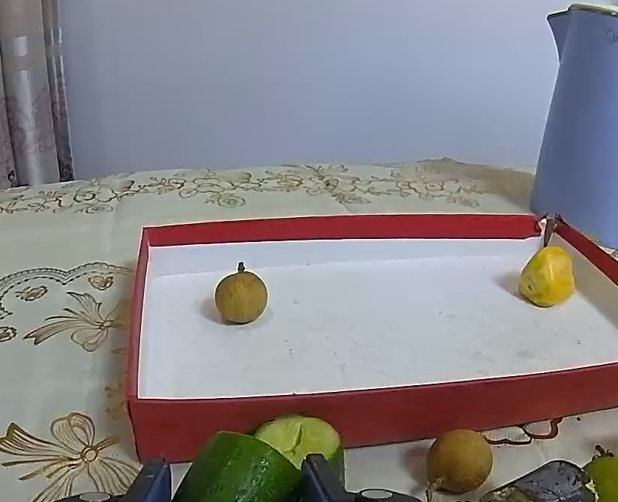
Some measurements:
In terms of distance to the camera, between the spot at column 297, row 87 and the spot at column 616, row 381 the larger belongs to the spot at column 297, row 87.
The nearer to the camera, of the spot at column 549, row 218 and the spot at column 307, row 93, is the spot at column 549, row 218.
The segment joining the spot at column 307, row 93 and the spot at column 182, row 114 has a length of 11 inches.
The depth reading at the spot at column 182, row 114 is 48 inches.
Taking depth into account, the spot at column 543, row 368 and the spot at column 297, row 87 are 39 inches apart.
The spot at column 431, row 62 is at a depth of 45 inches.
